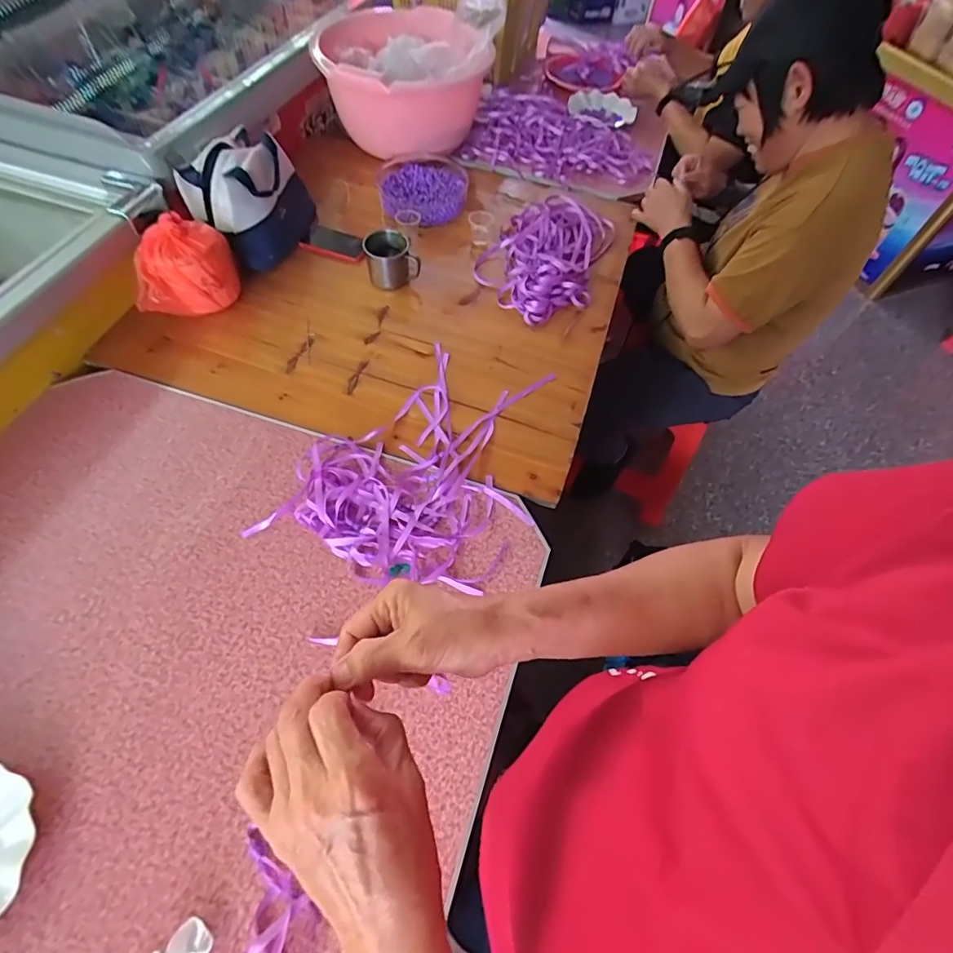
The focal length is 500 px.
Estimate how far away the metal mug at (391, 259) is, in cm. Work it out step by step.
Edges: (390, 229), (390, 291)
True span ~ 12.1 cm
Span in pixels = 291 - 229 = 62 px
Distance = focal length * true span / span in pixels = 500 * 12.1 / 62 = 97.6 cm
